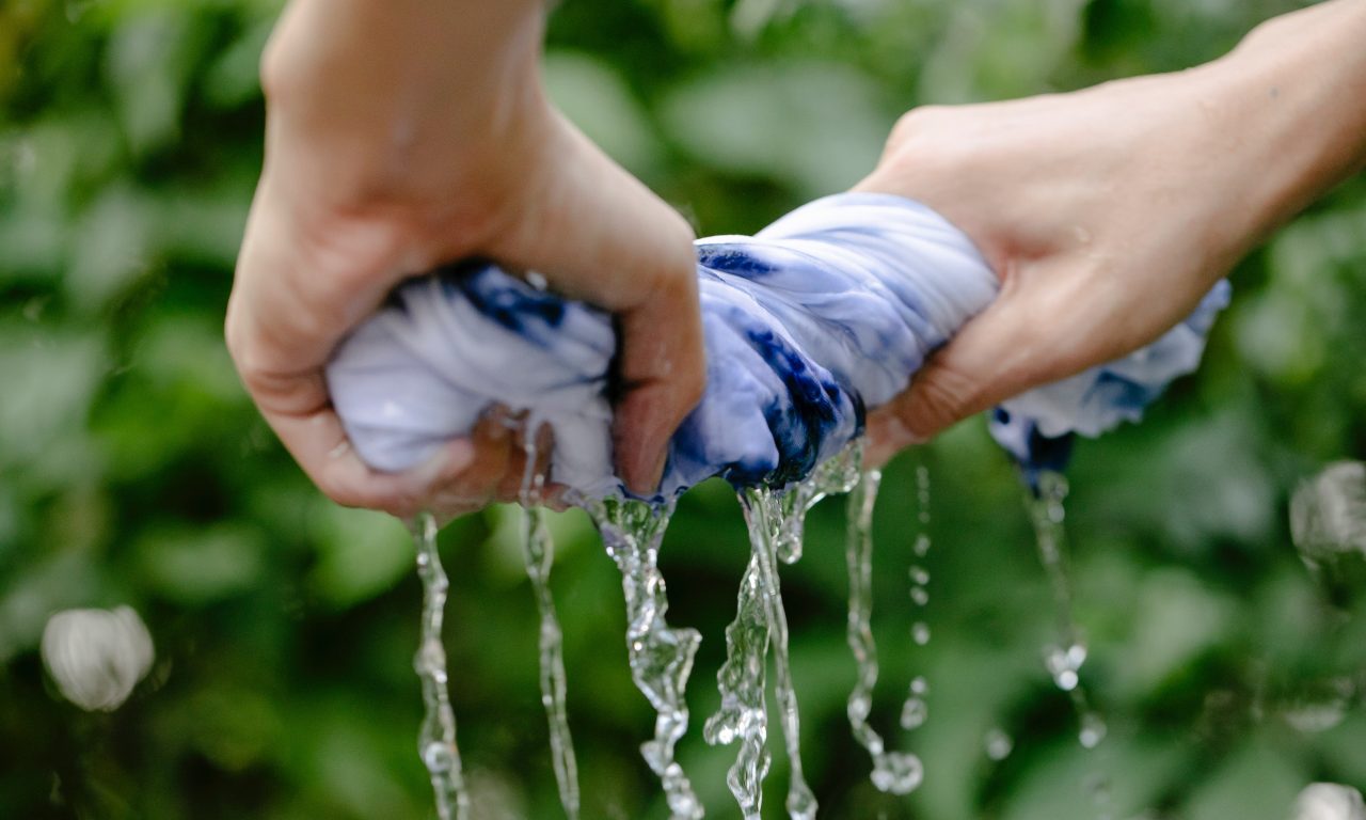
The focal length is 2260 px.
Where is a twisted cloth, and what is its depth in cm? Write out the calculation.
Location: (764, 350)
Opposite edges: (327, 371), (1208, 322)
Size in the image = √((1208 − 327)² + (371 − 322)²) = 882 px
Actual size ≈ 24.0 cm
Depth = focal length × actual size / size in the image = 2260 × 24.0 / 882 = 61.5 cm
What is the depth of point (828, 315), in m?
0.661
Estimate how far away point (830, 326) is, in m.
0.664
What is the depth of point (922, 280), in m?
0.712
